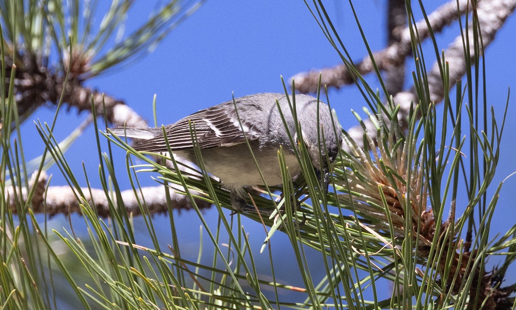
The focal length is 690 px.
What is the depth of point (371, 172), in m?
0.288
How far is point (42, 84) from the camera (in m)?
0.399
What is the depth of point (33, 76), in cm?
39.9
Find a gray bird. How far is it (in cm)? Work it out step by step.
Location: (258, 134)
Edge pixels: (112, 131), (341, 136)
Size in pixels = √((341 − 112)² + (136 − 131)²) = 229 px
Real size ≈ 12.3 cm
Depth = focal length × real size ÷ size in pixels = 690 × 12.3 ÷ 229 = 37.1 cm
